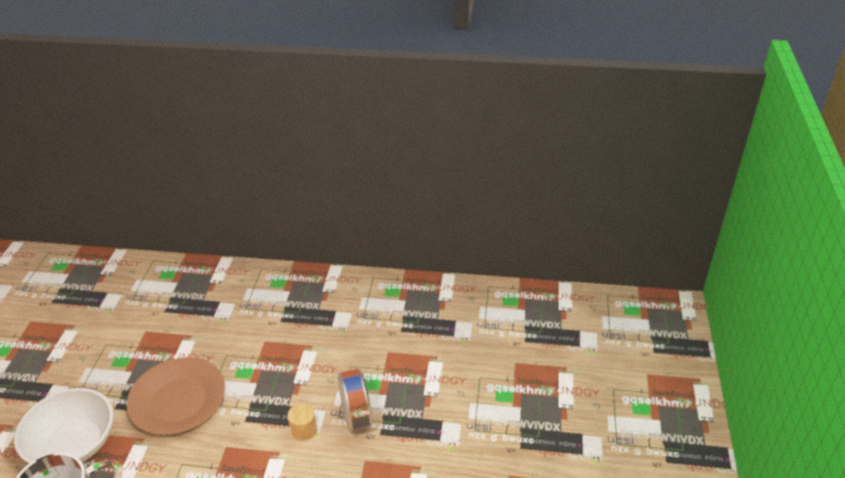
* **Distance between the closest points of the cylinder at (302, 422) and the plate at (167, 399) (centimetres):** 11.1
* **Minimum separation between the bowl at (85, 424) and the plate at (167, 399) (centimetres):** 2.5
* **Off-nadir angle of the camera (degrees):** 49
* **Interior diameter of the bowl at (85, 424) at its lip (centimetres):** 12.3
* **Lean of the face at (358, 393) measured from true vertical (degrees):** 61
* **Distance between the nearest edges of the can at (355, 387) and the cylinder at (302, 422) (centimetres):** 4.2
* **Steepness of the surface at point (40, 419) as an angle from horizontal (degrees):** 57
